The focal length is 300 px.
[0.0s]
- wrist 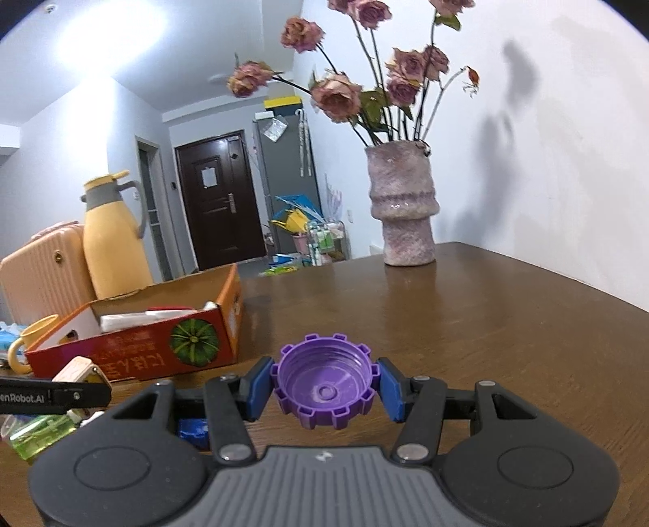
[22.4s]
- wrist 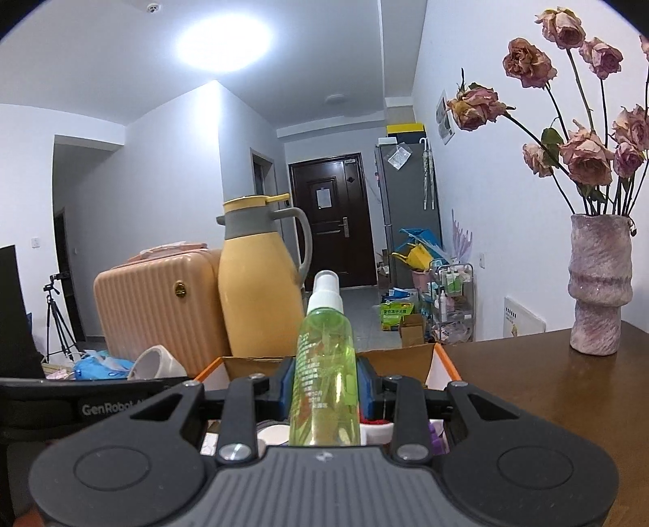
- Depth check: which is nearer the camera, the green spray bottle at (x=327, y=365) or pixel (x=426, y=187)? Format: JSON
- {"value": "green spray bottle at (x=327, y=365)"}
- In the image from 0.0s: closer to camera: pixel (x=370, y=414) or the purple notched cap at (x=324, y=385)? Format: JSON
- {"value": "purple notched cap at (x=324, y=385)"}
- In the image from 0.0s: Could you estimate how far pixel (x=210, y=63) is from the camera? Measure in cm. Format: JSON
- {"value_cm": 258}
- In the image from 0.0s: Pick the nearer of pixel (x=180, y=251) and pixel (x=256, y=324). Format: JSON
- {"value": "pixel (x=256, y=324)"}
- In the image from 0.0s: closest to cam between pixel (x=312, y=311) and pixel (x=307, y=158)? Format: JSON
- {"value": "pixel (x=312, y=311)"}
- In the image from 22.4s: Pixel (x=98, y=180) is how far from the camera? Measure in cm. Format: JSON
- {"value_cm": 281}
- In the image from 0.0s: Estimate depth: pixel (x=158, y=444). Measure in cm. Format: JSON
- {"value_cm": 5}
